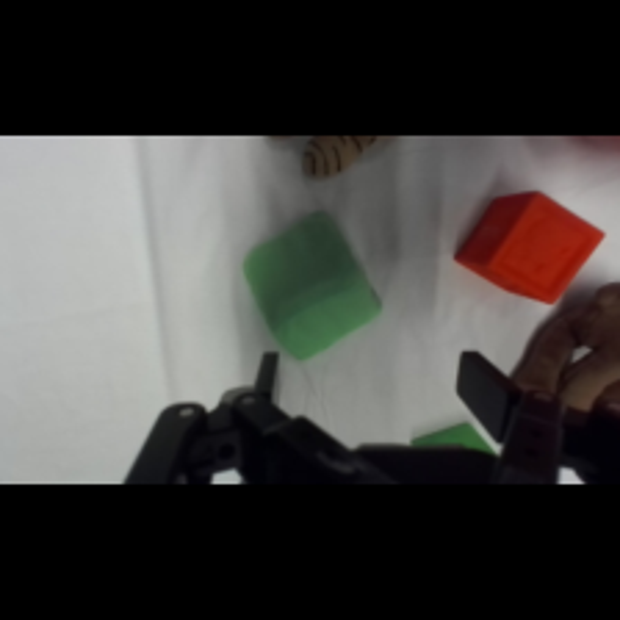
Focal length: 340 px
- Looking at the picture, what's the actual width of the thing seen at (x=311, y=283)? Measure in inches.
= 2.9
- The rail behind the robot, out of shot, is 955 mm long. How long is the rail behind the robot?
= The rail behind the robot is 955 mm long.
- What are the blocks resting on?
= The blocks are resting on a white cloth-like surface.
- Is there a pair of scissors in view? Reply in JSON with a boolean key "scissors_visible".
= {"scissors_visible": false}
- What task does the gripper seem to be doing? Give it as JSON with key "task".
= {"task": "picking up or sorting toy blocks"}
